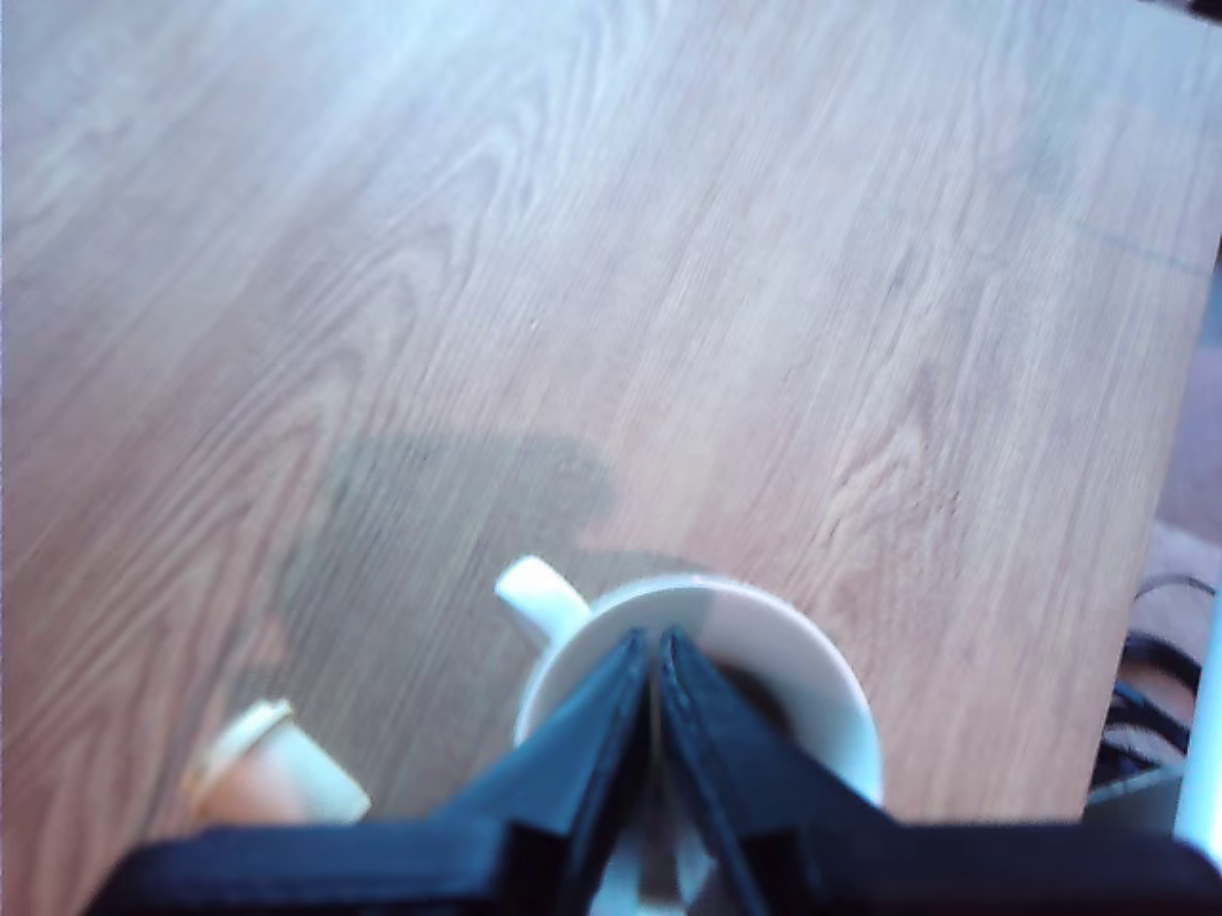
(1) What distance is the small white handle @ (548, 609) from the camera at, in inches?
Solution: 8.4 in
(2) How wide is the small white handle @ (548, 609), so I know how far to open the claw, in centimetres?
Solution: 1.5 cm
